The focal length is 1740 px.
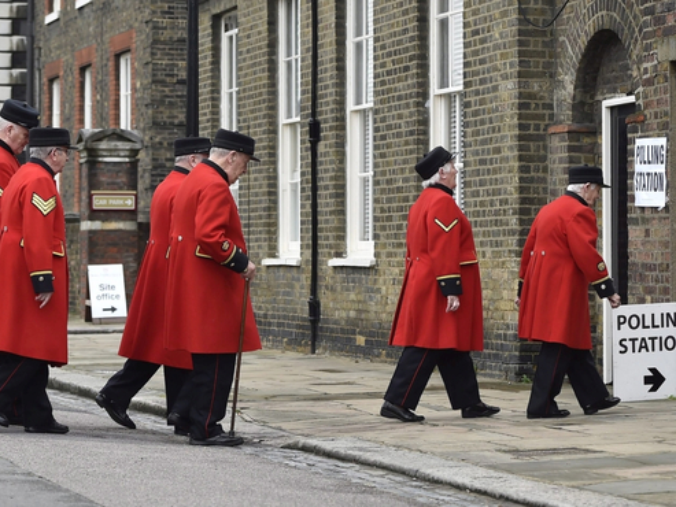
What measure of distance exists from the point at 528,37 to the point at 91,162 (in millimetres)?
11549

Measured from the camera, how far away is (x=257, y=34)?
839 inches

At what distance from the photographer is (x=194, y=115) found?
19381 millimetres

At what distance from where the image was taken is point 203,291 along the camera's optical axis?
1082cm

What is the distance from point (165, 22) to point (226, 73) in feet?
13.6

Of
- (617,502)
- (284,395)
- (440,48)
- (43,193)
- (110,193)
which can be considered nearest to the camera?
(617,502)

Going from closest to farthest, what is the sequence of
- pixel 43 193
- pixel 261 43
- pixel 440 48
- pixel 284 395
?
pixel 43 193 < pixel 284 395 < pixel 440 48 < pixel 261 43

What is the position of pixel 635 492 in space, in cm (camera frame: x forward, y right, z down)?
(832, 142, 114)

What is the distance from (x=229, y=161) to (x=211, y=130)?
12.2m

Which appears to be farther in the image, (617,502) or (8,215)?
(8,215)

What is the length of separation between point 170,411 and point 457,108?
6.29 meters

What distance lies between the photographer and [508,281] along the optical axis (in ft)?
51.5

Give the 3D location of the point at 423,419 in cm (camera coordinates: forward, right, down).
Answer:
(1201, 59, 115)

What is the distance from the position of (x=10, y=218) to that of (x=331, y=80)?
8727mm

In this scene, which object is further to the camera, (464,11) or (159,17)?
(159,17)

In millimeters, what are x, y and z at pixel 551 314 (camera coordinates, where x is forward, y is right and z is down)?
(12104, 1485, 424)

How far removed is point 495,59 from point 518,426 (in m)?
5.13

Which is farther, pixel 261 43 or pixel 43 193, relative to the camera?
pixel 261 43

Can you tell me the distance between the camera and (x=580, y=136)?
15.3 metres

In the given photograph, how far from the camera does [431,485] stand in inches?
358

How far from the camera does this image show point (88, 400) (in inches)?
575

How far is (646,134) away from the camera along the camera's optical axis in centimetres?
1408

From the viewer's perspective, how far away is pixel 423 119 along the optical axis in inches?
684
